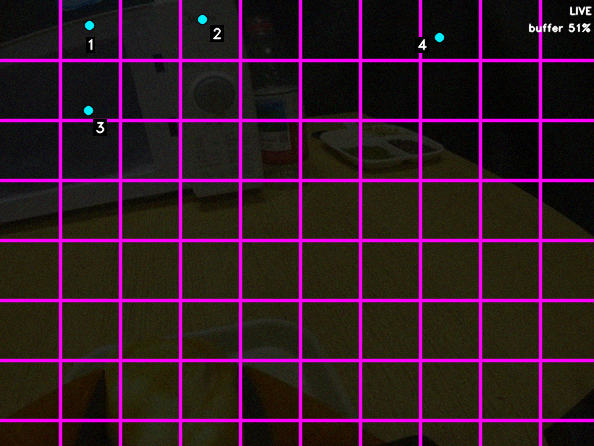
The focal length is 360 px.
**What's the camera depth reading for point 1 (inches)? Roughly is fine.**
The distance between the camera and point 1 comes out to 10 inches.

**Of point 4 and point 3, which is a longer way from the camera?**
Between point 4 and point 3, the greater distance from the camera belongs to point 4.

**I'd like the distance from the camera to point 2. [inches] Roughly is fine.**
Point 2 has a depth from the camera of 11 inches.

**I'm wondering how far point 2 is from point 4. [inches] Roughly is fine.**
The real-world distance between point 4 and point 2 is approximately 25 inches.

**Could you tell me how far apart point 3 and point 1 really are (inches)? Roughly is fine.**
A string stretched from point 3 to point 1 would measure 5 inches.

